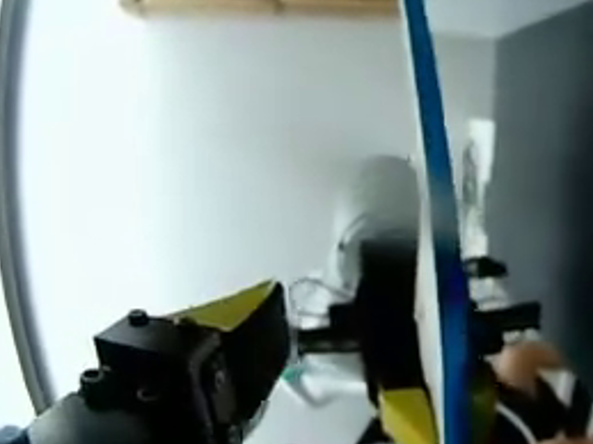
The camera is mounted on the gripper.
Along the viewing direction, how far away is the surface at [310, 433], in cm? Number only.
181.1
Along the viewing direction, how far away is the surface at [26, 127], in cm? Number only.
176.5
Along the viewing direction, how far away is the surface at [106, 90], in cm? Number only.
167.3
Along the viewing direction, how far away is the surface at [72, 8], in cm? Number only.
163.7
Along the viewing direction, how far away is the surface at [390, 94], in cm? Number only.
150.8
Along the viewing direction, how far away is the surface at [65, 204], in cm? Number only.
179.7
